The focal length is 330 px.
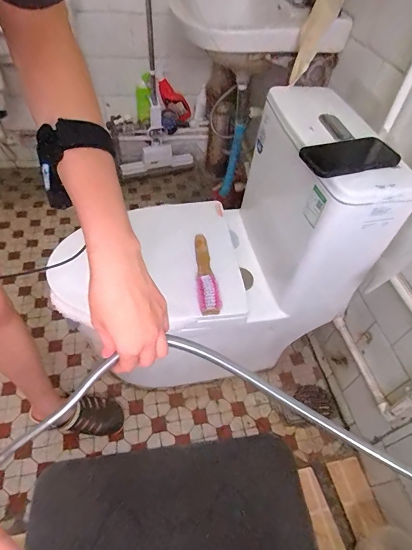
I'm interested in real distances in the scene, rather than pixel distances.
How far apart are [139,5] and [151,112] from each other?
1.194 ft

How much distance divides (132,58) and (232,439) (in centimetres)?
144.1

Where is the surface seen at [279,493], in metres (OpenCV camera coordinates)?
(0.195, 0.579, 0.890)

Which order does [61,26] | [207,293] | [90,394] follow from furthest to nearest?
[90,394] > [207,293] > [61,26]

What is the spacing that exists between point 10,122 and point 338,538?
1.843 meters

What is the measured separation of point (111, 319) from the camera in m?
0.326

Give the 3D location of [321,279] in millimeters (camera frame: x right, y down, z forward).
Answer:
(325, 13, 939)

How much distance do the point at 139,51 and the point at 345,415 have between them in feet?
4.909

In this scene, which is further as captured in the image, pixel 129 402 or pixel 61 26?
pixel 129 402

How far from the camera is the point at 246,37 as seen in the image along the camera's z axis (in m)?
0.985

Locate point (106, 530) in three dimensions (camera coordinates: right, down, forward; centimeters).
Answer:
(-24.3, 62.4, 82.1)

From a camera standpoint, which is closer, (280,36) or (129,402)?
(280,36)

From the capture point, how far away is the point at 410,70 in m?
0.605

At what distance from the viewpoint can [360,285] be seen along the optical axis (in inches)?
33.23

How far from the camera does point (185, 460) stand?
3.042 feet

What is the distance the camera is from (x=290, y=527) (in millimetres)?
839

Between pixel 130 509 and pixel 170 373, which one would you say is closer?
pixel 130 509

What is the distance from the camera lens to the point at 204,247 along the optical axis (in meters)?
0.810

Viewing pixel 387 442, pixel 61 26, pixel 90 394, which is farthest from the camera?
pixel 90 394

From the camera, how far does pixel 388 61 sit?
67.2 cm

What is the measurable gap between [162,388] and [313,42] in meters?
0.960

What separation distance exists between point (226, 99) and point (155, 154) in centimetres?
41.7

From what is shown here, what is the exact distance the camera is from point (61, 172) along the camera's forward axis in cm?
31.8
